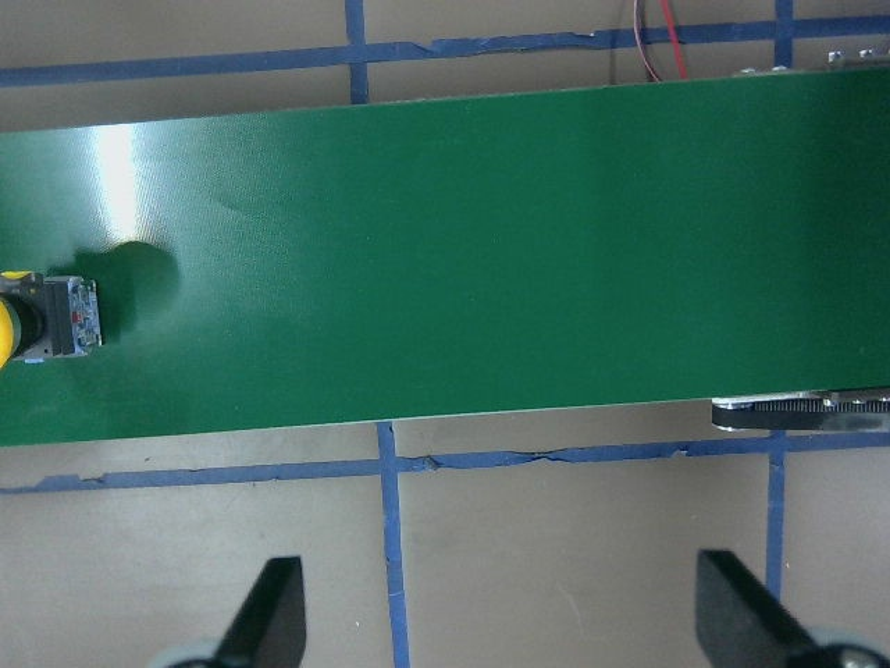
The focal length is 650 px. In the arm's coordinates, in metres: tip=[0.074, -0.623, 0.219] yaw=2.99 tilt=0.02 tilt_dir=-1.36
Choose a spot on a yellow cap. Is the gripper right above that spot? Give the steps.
Yellow cap: at (7, 326)
Spot straight below the gripper: (475, 422)
Offset right in the picture ≈ -0.190 m
Offset up in the picture ≈ 0.056 m
Picture right, in the arm's axes = (cos(yaw), sin(yaw)) = (cos(2.99), sin(2.99)) = (-0.989, 0.151)
Picture up, in the arm's axes = (-sin(yaw), cos(yaw)) = (-0.151, -0.989)
Move = offset right · picture right + offset up · picture up = -0.190 · (-0.989, 0.151) + 0.056 · (-0.151, -0.989) = (0.179, -0.084) m
Target = tip + move = (0.074, -0.623) + (0.179, -0.084) = (0.253, -0.707) m
Length of the move = √(0.179² + (-0.084)²) = 0.198 m
Lined up (within 0.02 m)? 0.198 ≥ 0.02, so no
